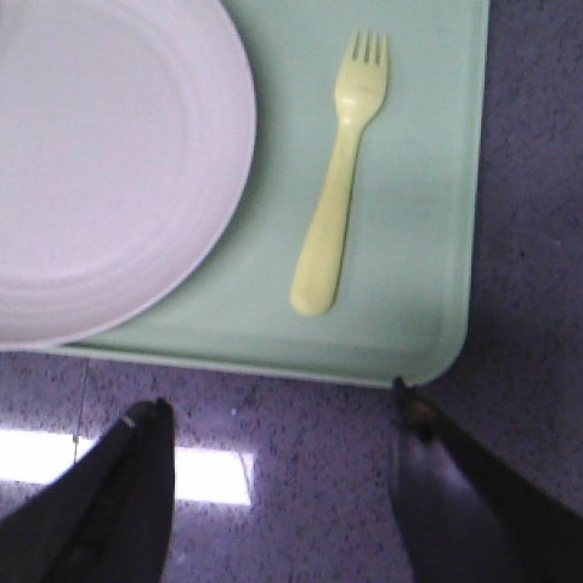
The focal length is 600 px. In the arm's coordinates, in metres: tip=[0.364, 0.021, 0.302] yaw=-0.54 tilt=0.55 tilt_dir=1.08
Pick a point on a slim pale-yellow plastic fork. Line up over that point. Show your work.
Slim pale-yellow plastic fork: pixel (361, 84)
Where the gripper would land: (291, 411)
Offset right in the image ~ 0.040 m
Offset up in the image ~ 0.166 m
Image right, in the arm's axes = (cos(yaw), sin(yaw)) = (cos(-0.54), sin(-0.54)) = (0.858, -0.514)
Image up, in the arm's axes = (-sin(yaw), cos(yaw)) = (0.514, 0.858)
Move = offset right * image right + offset up * image up = 0.040 * (0.858, -0.514) + 0.166 * (0.514, 0.858) = (0.120, 0.122) m
Goal = tip + move = (0.364, 0.021) + (0.120, 0.122) = (0.484, 0.143) m
Distance to move = sqrt(0.120**2 + 0.122**2) = 0.171 m
Lined up to begin with (within 0.02 m)? 0.171 >= 0.02, so no
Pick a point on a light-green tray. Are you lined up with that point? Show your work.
Light-green tray: pixel (396, 322)
Where the gripper would land: (291, 411)
Offset right in the image ~ 0.054 m
Offset up in the image ~ 0.043 m
Image right, in the arm's axes = (cos(yaw), sin(yaw)) = (cos(-0.54), sin(-0.54)) = (0.858, -0.514)
Image up, in the arm's axes = (-sin(yaw), cos(yaw)) = (0.514, 0.858)
Move = offset right * image right + offset up * image up = 0.054 * (0.858, -0.514) + 0.043 * (0.514, 0.858) = (0.068, 0.009) m
Goal = tip + move = (0.364, 0.021) + (0.068, 0.009) = (0.432, 0.030) m
Distance to move = sqrt(0.068**2 + 0.009**2) = 0.069 m
Lined up (within 0.02 m)? 0.069 >= 0.02, so no
